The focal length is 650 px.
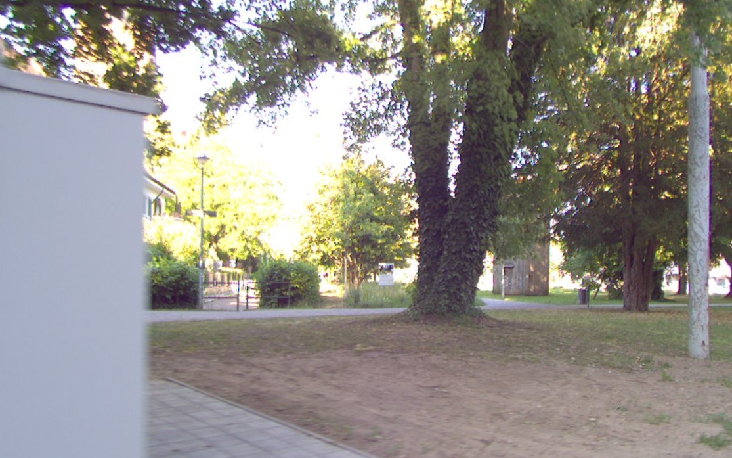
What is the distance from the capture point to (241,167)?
70.5 meters

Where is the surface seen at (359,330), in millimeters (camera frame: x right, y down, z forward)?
(-128, 1787, 11841)

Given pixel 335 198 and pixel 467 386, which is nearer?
pixel 467 386

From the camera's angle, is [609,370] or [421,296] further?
[421,296]

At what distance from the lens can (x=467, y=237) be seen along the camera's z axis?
1335 cm

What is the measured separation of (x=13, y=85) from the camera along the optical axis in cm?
310

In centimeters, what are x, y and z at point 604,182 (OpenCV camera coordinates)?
(918, -168, 2581)

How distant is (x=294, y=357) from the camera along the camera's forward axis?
9.45 metres

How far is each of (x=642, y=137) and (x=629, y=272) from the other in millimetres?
6030

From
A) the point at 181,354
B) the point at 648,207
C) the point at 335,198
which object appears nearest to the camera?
the point at 181,354

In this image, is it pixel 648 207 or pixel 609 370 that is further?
pixel 648 207

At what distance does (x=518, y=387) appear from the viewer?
7.82 m

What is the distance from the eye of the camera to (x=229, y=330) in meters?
13.1

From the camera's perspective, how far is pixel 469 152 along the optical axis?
13150mm

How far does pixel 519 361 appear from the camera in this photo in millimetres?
9496

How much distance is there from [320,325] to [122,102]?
10.0 meters

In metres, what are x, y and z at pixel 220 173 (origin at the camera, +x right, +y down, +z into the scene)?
(-15.23, -5.59, 68.24)

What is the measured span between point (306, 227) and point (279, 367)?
33675 mm

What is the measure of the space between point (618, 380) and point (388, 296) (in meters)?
17.4

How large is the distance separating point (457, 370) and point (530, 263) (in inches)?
1675

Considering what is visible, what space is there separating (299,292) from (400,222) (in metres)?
11.2

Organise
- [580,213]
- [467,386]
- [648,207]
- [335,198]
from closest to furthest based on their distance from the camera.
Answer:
[467,386] < [648,207] < [580,213] < [335,198]

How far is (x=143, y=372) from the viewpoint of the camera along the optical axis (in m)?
8.05
